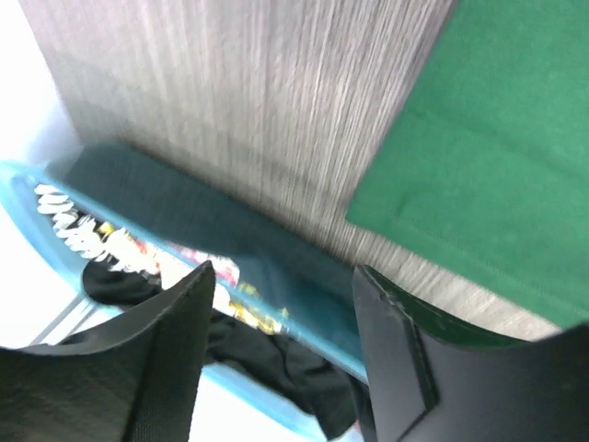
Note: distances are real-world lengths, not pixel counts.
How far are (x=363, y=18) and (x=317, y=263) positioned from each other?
0.15 metres

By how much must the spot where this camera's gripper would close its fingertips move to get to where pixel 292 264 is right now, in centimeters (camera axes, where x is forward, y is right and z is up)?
(8.5, 0.1, -0.9)

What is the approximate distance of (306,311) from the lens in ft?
0.70

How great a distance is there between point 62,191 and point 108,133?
0.09 metres

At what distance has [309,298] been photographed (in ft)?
0.73

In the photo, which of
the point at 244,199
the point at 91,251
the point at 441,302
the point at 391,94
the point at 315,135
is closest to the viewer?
the point at 391,94

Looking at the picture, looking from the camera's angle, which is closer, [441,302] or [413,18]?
[413,18]

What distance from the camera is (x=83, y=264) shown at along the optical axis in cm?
35.1

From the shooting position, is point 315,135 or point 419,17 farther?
point 315,135

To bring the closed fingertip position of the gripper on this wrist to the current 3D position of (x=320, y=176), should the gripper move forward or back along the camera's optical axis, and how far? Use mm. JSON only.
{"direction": "forward", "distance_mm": 61}

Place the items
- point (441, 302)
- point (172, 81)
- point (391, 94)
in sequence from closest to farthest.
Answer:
point (391, 94), point (172, 81), point (441, 302)

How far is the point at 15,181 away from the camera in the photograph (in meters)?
0.25

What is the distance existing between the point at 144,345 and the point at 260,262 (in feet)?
0.50

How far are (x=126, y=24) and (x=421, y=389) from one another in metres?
0.23

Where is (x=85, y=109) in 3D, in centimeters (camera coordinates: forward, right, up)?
(28.0, -16.5, 8.9)

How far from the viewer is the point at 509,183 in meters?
0.16

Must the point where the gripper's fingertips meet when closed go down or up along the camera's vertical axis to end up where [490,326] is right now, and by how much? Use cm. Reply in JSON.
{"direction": "down", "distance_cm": 4.8}

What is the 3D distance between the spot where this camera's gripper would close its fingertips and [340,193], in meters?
0.08

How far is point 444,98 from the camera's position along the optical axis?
5.69 inches

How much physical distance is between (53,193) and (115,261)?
9.0cm

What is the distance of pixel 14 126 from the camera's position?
0.888 feet

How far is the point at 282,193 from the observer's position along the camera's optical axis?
0.24m

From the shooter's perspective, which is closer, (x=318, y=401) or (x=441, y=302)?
(x=441, y=302)

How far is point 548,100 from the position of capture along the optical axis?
0.13 meters

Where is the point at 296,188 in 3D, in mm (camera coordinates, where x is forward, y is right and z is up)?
(227, 1, 22)

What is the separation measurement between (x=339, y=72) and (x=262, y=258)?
120 millimetres

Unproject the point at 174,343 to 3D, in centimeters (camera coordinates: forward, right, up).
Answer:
(9.5, -3.2, -3.2)
